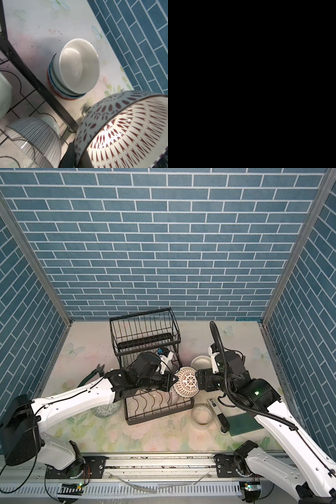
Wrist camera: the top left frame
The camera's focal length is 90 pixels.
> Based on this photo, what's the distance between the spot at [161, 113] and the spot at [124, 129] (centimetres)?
4.9 centimetres
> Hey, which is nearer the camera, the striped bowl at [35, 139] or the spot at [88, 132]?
the spot at [88, 132]
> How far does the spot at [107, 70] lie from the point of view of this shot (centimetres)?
46.5 centimetres
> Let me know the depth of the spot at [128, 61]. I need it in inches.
22.9 inches
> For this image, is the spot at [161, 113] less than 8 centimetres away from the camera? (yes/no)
no
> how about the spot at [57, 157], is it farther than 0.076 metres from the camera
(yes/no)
yes
